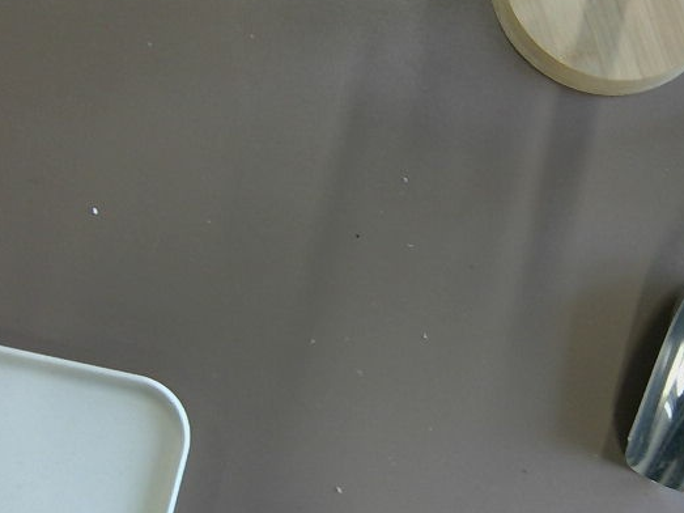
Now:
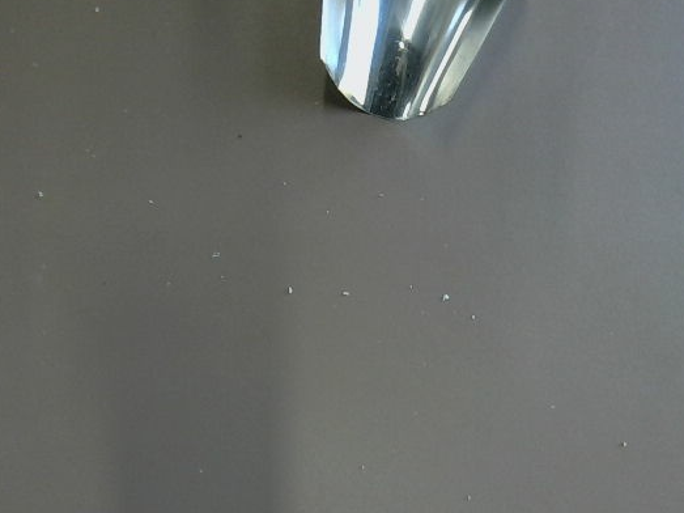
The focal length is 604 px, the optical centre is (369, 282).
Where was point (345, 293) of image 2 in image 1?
out of view
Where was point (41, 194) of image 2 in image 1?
[339, 489]
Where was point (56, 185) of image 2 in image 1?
[355, 483]
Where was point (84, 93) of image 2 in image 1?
[397, 406]
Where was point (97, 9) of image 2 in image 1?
[424, 335]
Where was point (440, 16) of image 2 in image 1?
out of view
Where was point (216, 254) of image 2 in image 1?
out of view
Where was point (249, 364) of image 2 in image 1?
out of view
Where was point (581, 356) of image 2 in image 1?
out of view
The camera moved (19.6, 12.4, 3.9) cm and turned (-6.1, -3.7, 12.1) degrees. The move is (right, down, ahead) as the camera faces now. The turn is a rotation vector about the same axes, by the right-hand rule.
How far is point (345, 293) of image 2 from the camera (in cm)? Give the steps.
Same point in image 1: out of view, so can't triangulate
Depth by eye: about 31.5 cm
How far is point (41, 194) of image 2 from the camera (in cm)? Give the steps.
Same point in image 1: (339, 489)
Lens distortion: small
Corrected for the turn = (339, 489) rotated by (6.1, 3.7, -12.1) degrees = (414, 418)
Disparity in x = 414 - 41 = 373 px
Pixels from centre = 414 - 369 = 45 px
Depth = (focal length * move right - pixels from centre * move ahead) / disparity = (604 * 19.6 - 45 * 3.9) / 373 = (11838.4 - 175.5) / 373 = 11662.9 / 373 = 31.3 cm
